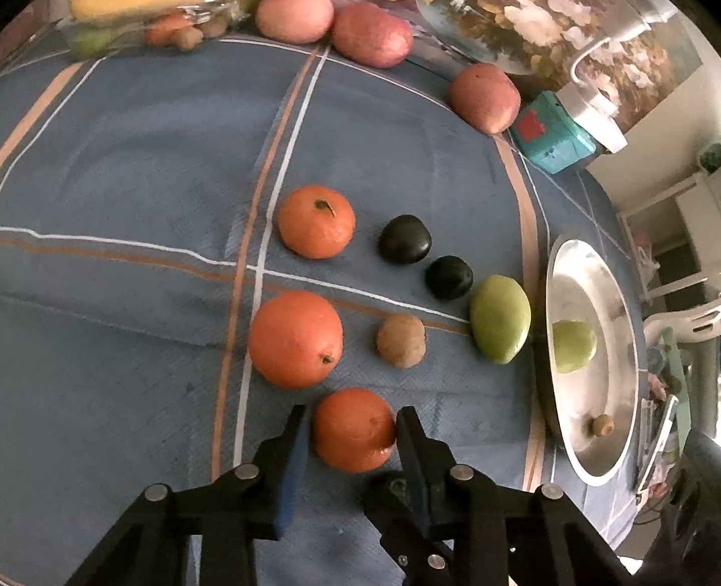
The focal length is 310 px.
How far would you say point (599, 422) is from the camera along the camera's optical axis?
21.4 cm

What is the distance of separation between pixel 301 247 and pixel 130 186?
102mm

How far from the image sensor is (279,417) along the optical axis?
4.76 inches

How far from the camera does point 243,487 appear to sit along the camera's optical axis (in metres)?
0.064

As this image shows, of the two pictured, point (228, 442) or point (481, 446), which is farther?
point (481, 446)

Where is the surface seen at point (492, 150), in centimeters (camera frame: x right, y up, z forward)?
(13.1, 14.5, 26.3)

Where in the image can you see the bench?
(94, 180)

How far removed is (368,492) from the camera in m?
0.120

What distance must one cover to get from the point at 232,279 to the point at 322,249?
0.043 meters

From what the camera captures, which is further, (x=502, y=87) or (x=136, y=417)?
(x=502, y=87)

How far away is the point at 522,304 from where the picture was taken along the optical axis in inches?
6.39

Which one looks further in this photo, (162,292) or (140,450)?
(162,292)

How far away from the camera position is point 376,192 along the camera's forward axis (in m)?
0.181

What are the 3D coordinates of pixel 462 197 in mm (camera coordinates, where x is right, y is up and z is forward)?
(75, 72, 213)

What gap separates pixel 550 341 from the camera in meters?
0.168

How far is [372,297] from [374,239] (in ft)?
0.112

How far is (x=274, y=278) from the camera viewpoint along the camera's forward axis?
0.140 metres

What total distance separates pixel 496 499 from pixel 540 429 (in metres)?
0.167
